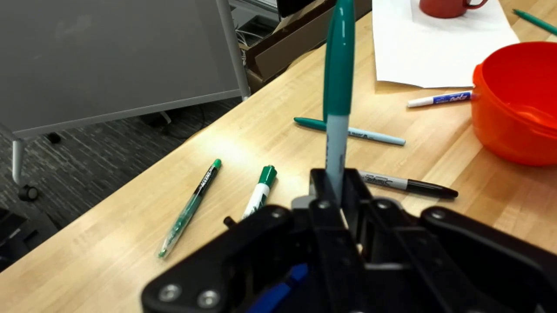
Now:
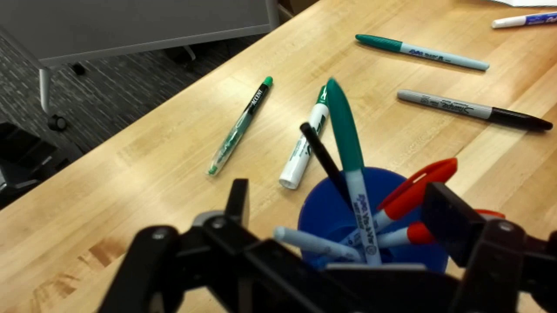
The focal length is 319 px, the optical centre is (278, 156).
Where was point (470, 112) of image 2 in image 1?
[390, 184]
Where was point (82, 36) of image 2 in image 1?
[57, 108]
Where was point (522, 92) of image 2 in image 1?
[433, 163]
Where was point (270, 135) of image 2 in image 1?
[218, 214]
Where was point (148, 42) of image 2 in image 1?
[123, 110]
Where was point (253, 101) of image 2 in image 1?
[202, 184]
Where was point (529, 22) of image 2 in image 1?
[436, 101]
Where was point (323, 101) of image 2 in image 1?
[264, 180]
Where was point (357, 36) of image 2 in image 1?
[295, 119]
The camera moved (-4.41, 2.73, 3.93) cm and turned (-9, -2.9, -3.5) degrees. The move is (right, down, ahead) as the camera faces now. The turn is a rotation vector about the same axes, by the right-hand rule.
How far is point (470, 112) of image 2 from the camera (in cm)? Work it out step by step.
Match in image 1: (390, 184)
Lens distortion: small
Without the rotation = (390, 184) rotated by (9, 2.9, 3.5) degrees = (408, 141)
Shift in x = 408 − 470 = -62 px
Pixels from centre = 408 − 278 = 130 px
Depth = (focal length × move right − pixels from centre × move ahead) / shift = (319 × (-4.41) − 130 × 3.93) / (-62) = (-1406.79 − 510.9) / (-62) = -1917.69 / (-62) = 30.9 cm
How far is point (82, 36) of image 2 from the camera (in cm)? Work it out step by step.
Match in image 1: (57, 108)
Lens distortion: small
Without the rotation = (57, 108) rotated by (9, 2.9, 3.5) degrees = (77, 44)
Shift in y = 44 − 36 = 8 px, too small to triangulate
Depth ≈ 148.2 cm
